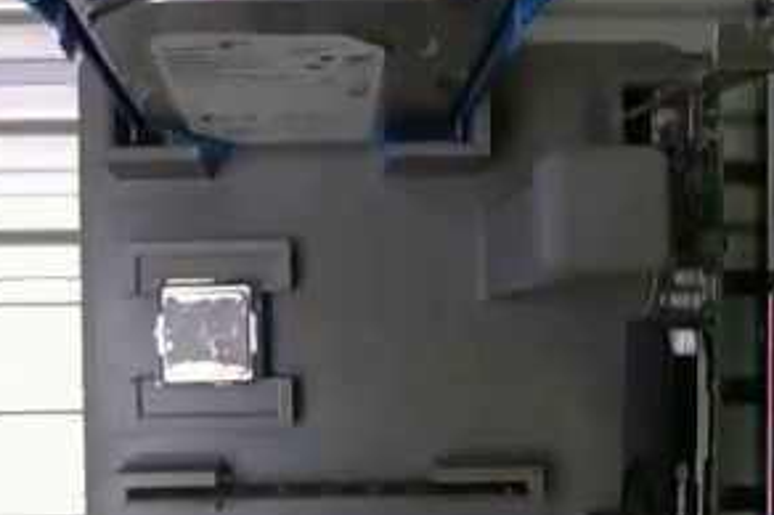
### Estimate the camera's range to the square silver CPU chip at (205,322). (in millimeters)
356

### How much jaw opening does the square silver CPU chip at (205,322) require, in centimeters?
3.3

